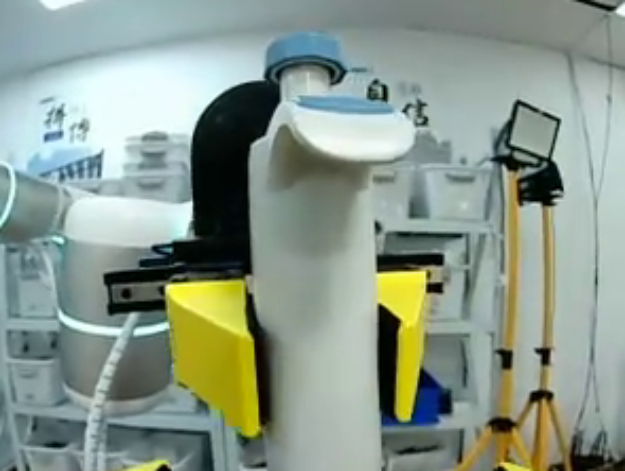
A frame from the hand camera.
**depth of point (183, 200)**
202.5 centimeters

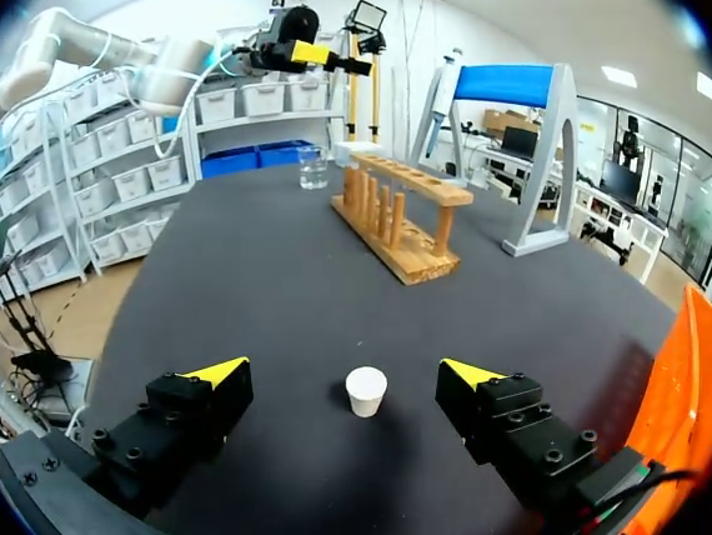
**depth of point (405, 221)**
33.5 centimeters

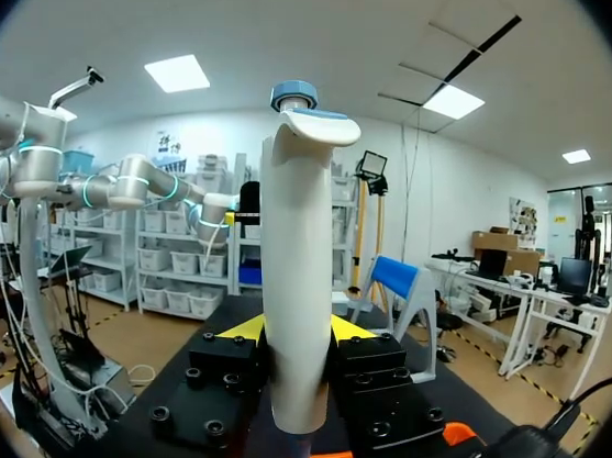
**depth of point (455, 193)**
292.0 centimeters

